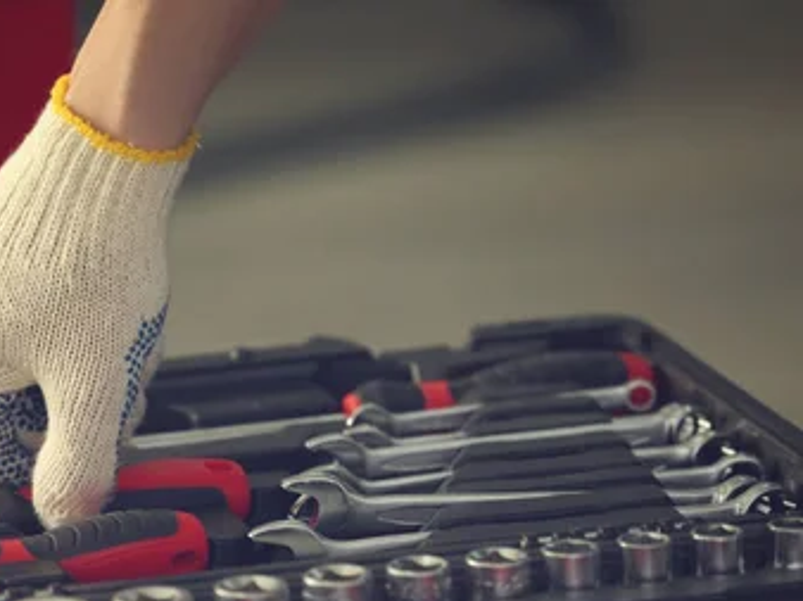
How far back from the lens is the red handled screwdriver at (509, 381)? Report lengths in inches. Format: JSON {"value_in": 75.1}
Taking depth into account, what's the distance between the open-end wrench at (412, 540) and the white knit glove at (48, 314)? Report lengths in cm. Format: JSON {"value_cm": 17.2}
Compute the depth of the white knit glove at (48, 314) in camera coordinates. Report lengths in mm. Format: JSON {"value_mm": 1775}
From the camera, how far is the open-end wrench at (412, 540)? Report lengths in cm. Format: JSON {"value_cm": 174.0}
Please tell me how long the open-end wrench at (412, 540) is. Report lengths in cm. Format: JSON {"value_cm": 20.8}
